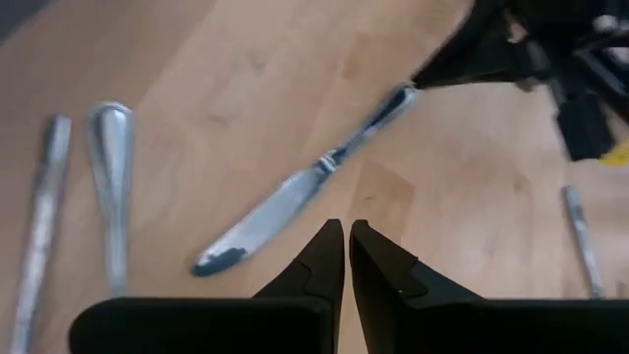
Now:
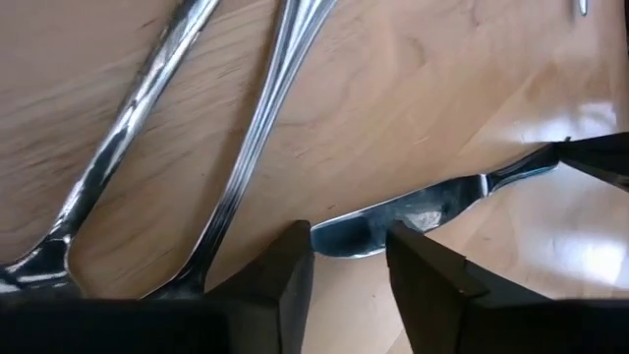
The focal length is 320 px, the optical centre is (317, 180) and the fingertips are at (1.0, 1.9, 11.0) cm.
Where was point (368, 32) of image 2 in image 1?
[172, 141]
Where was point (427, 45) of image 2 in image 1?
[224, 113]
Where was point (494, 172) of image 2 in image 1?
[338, 147]
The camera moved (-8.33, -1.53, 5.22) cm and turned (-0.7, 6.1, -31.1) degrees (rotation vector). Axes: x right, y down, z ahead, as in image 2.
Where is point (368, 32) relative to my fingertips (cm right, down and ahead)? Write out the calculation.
In image 1: (172, 141)
Lens distortion: small
Without the rotation = (172, 141) rotated by (0.7, -6.1, 31.1) degrees = (175, 53)
Parallax in x = 175 - 368 = -193 px
Pixels from centre = 175 - 317 = -142 px
Depth = (focal length · move right - pixels from centre · move ahead) / parallax = (320 · (-8.33) - (-142) · 5.22) / (-193) = (-2665.6 - (-741.24)) / (-193) = -1924.36 / (-193) = 10.0 cm
Right of the camera = (x - centre x) · depth / focal length = (368 - 317) · 10.0 / 320 = 1.6 cm
Down from the camera = (y - centre y) · depth / focal length = (32 - 180) · 10.0 / 320 = -4.6 cm
Offset = (right, down, depth) - fingertips = (1.6, -4.6, 10.0) - (1.0, 1.9, 11.0) = (0.6, -6.5, -1.0) cm
Would closing now pinch that exact spot? no
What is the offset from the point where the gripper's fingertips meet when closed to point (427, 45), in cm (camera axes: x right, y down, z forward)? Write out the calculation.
In image 1: (224, 113)
Lens distortion: small
Without the rotation = (224, 113) rotated by (0.7, -6.1, 31.1) degrees = (239, 58)
Parallax in x = 239 - 427 = -188 px
Pixels from centre = 239 - 317 = -78 px
Depth = (focal length · move right - pixels from centre · move ahead) / parallax = (320 · (-8.33) - (-78) · 5.22) / (-188) = (-2665.6 - (-407.16)) / (-188) = -2258.44 / (-188) = 12.0 cm
Right of the camera = (x - centre x) · depth / focal length = (427 - 317) · 12.0 / 320 = 4.1 cm
Down from the camera = (y - centre y) · depth / focal length = (45 - 180) · 12.0 / 320 = -5.1 cm
Offset = (right, down, depth) - fingertips = (4.1, -5.1, 12.0) - (1.0, 1.9, 11.0) = (3.1, -7.0, 1.0) cm
Would closing now pinch that exact spot? no
